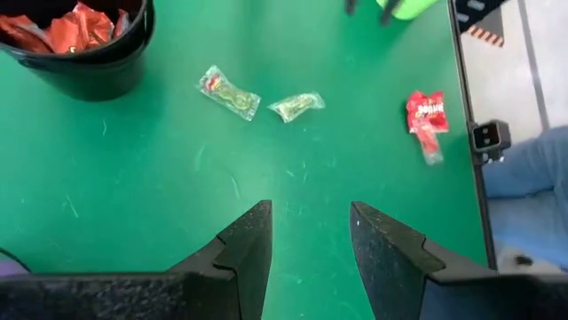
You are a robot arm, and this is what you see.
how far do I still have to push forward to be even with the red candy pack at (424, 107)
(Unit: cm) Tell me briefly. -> It's 37.2 centimeters.
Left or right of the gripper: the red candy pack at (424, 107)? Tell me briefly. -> For the red candy pack at (424, 107), it's right.
